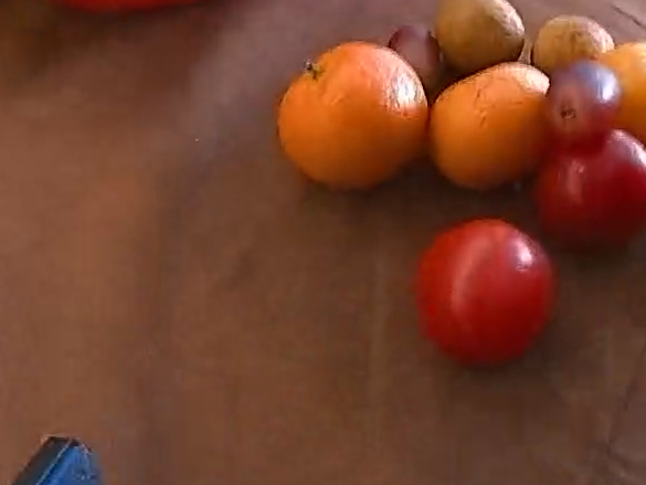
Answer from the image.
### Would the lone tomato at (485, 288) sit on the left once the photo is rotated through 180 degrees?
yes

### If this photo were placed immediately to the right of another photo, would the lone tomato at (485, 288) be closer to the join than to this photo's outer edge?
no

